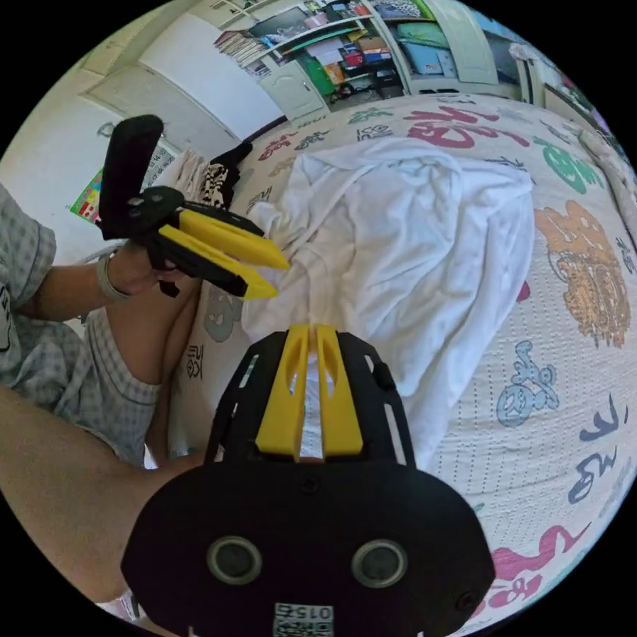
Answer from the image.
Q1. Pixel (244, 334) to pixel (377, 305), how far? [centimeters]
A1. Roughly 16.2 cm in a straight line.

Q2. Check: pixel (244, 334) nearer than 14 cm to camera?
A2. no

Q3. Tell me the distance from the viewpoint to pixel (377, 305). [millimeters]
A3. Approximately 158 mm.

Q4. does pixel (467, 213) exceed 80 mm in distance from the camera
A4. yes

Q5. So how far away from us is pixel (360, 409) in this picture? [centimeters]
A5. Estimated at 6.8 cm.

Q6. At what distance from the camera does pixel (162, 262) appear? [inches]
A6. I'd say 5.2 in.

